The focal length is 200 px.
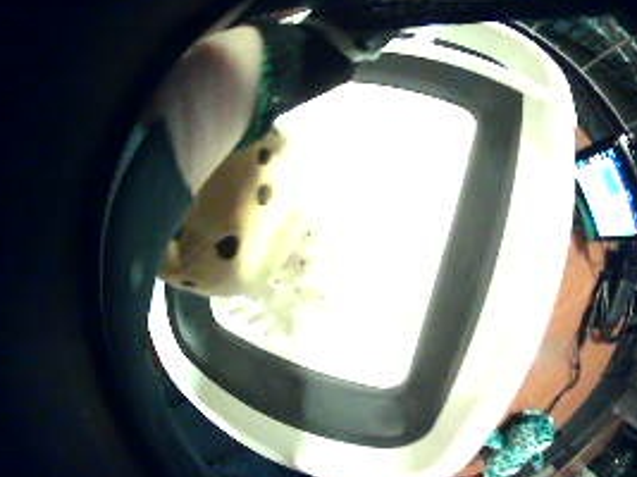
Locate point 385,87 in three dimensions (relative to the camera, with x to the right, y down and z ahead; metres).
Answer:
(0.040, -0.135, 0.135)

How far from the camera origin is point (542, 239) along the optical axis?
39 millimetres

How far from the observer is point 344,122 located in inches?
5.65

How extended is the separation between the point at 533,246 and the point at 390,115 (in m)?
0.14

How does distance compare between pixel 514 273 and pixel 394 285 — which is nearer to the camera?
pixel 514 273

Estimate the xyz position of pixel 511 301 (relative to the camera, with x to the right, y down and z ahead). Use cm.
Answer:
(7.0, 2.4, 4.5)

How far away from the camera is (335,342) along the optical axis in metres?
0.15

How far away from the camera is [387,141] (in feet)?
0.44

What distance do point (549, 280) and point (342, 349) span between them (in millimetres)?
151

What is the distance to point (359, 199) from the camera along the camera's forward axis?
140 mm

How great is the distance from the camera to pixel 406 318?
125 millimetres

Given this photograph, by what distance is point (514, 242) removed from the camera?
0.04 m

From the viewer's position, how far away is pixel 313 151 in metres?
0.15

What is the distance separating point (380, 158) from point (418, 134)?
0.122 ft

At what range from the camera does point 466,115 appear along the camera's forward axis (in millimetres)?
112

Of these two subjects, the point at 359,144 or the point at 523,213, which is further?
the point at 359,144

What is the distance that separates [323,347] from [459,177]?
17.4 cm

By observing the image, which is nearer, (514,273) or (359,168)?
(514,273)

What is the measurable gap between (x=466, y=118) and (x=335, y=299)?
0.611ft

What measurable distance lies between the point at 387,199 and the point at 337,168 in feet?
0.15

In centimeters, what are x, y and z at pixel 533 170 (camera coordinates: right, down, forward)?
(8.1, -3.3, 4.1)
